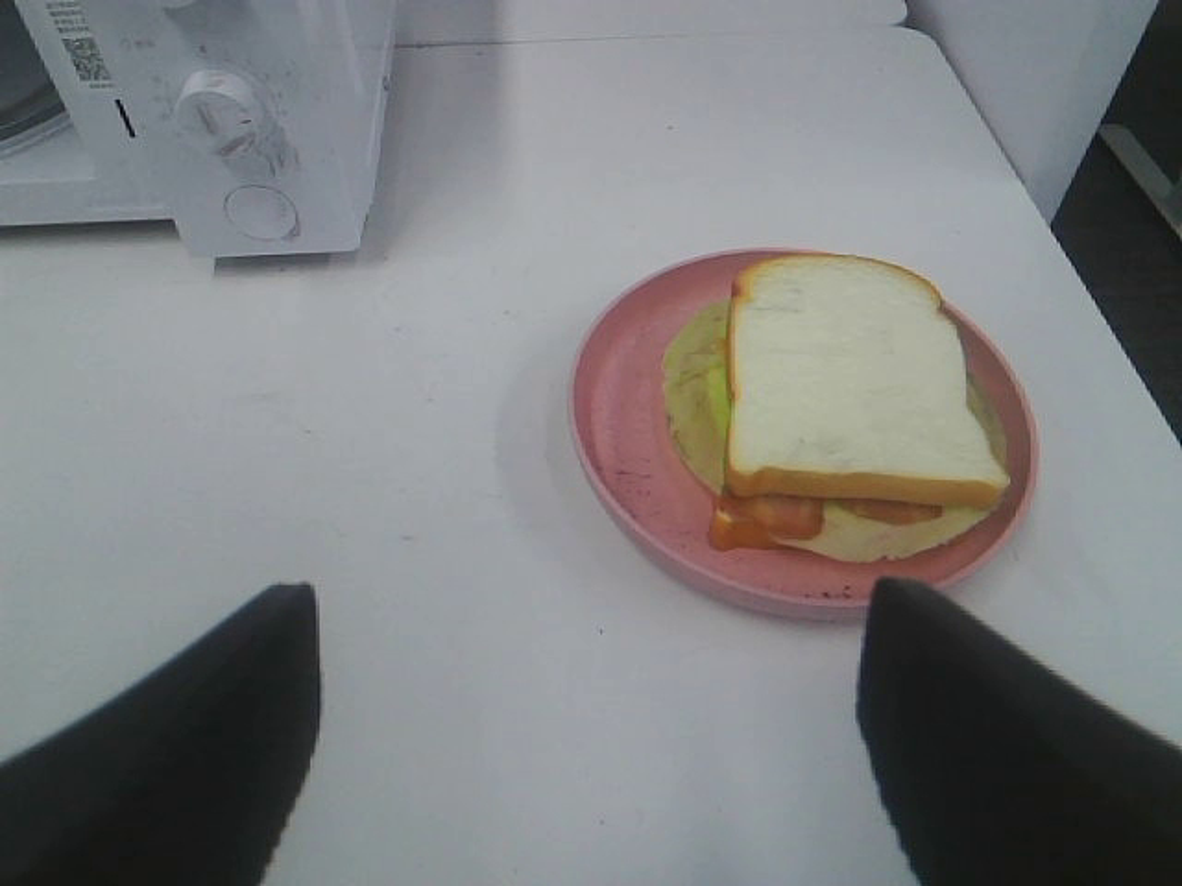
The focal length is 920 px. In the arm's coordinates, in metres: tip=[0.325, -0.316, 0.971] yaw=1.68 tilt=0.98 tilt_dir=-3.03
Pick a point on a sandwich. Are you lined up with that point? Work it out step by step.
Sandwich: at (843, 397)
Going straight down, the gripper lands: below the picture
Offset right in the picture ~ 0.115 m
Offset up in the picture ~ 0.184 m
Picture right, in the arm's axes = (cos(yaw), sin(yaw)) = (cos(1.68), sin(1.68)) = (-0.109, 0.994)
Picture up, in the arm's axes = (-sin(yaw), cos(yaw)) = (-0.994, -0.109)
Move = offset right * picture right + offset up * picture up = 0.115 * (-0.109, 0.994) + 0.184 * (-0.994, -0.109) = (-0.195, 0.094) m
Goal = tip + move = (0.325, -0.316) + (-0.195, 0.094) = (0.130, -0.222) m
Distance to move = sqrt((-0.195)**2 + 0.094**2) = 0.216 m
Lined up (within 0.02 m)? 0.216 >= 0.02, so no
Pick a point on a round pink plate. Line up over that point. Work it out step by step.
Round pink plate: at (621, 423)
Going straight down, the gripper lands: below the picture
Offset right in the picture ~ 0.024 m
Offset up in the picture ~ 0.206 m
Picture right, in the arm's axes = (cos(yaw), sin(yaw)) = (cos(1.68), sin(1.68)) = (-0.109, 0.994)
Picture up, in the arm's axes = (-sin(yaw), cos(yaw)) = (-0.994, -0.109)
Move = offset right * picture right + offset up * picture up = 0.024 * (-0.109, 0.994) + 0.206 * (-0.994, -0.109) = (-0.207, 0.001) m
Goal = tip + move = (0.325, -0.316) + (-0.207, 0.001) = (0.118, -0.315) m
Distance to move = sqrt((-0.207)**2 + 0.001**2) = 0.207 m
Lined up before moving (within 0.02 m)? 0.207 >= 0.02, so no
